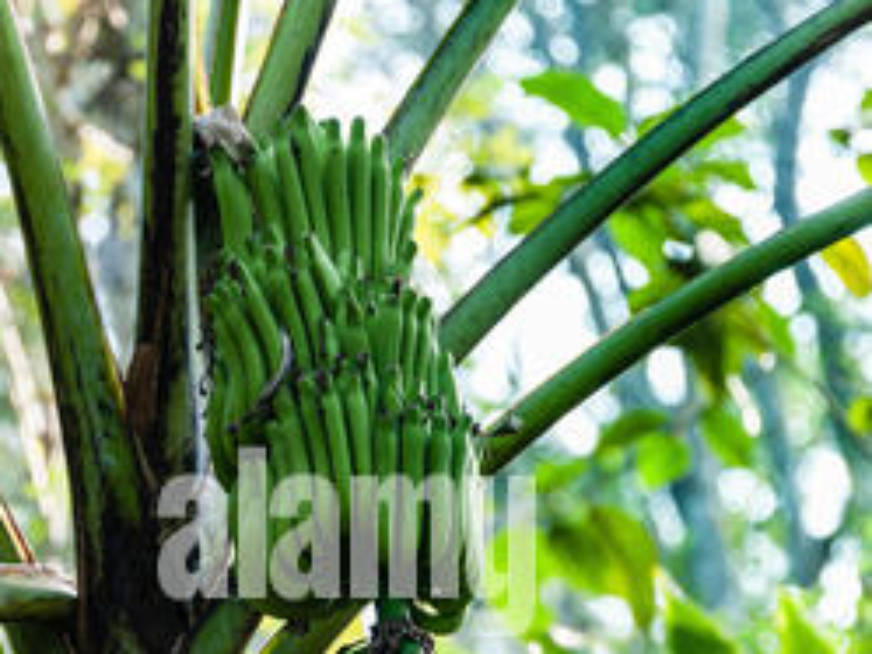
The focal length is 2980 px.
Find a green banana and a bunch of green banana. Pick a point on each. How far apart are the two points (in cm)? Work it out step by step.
Green banana: pixel (362, 194), depth ~ 335.4 cm
Bunch of green banana: pixel (337, 361), depth ~ 314.3 cm
Gap across the image ~ 20.7 cm
Depth gap = 335.4 - 314.3 = 21.1 cm
Total distance = sqrt(gap across the image**2 + depth gap**2) = sqrt(20.7**2 + 21.1**2) = 29.6 cm
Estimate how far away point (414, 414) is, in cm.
314.4
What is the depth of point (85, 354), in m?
3.430
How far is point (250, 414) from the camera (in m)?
3.159
